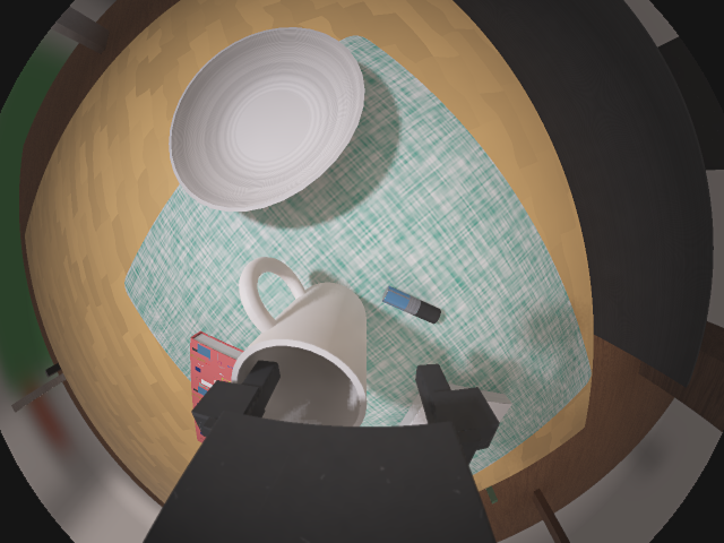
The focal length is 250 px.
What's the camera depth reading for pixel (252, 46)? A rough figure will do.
About 137 mm.

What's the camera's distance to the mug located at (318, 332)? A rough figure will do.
About 107 mm.

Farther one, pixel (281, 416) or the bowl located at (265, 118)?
The bowl located at (265, 118).

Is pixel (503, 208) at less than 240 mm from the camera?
Yes.

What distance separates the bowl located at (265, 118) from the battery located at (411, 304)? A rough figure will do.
About 208 mm.

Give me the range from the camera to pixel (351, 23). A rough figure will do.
About 163 mm.

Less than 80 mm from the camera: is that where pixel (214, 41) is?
No.

